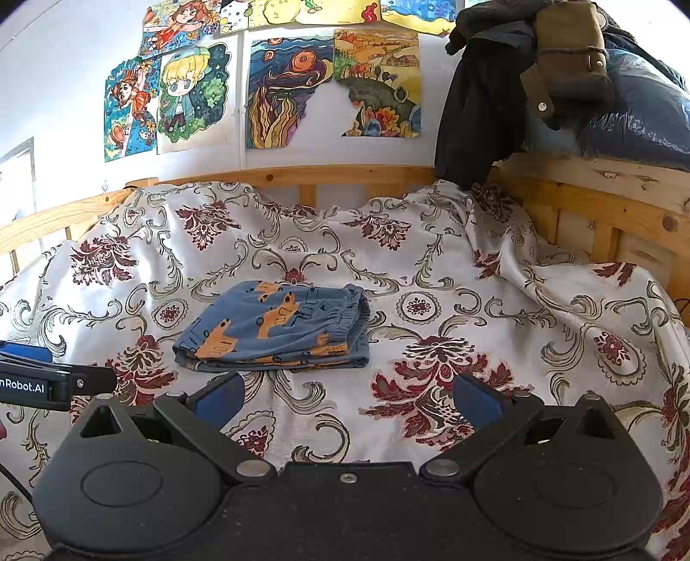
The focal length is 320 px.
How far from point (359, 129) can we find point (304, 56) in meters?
0.293

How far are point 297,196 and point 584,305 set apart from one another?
2.505 feet

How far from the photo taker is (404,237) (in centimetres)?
60.5

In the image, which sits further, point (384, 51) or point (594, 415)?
point (384, 51)

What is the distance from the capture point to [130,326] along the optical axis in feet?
1.295

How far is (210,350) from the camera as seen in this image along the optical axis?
340 millimetres

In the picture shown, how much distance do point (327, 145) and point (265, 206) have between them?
0.327m

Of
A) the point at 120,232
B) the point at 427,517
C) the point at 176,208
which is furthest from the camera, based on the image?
the point at 176,208

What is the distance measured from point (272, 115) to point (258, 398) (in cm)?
83.7

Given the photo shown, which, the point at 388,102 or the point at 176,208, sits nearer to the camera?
the point at 176,208

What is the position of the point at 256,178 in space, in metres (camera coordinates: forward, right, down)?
(0.835, -0.262, -0.333)

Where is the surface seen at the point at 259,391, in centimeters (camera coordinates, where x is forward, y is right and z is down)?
(30.3, -9.0, 9.3)

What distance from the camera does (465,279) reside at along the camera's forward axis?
0.494 metres

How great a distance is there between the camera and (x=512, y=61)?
409 mm

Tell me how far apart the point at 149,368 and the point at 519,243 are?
582 millimetres

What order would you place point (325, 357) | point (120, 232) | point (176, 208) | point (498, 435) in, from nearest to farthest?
point (498, 435) < point (325, 357) < point (120, 232) < point (176, 208)

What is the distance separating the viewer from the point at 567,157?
0.510 m

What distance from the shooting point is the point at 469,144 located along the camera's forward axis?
1.873ft

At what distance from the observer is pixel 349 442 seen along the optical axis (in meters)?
0.244

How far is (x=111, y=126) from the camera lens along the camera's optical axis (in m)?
0.770

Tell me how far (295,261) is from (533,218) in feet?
1.777

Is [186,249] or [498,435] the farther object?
[186,249]

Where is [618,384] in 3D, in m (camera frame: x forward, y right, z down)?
(0.202, 0.236, 0.077)
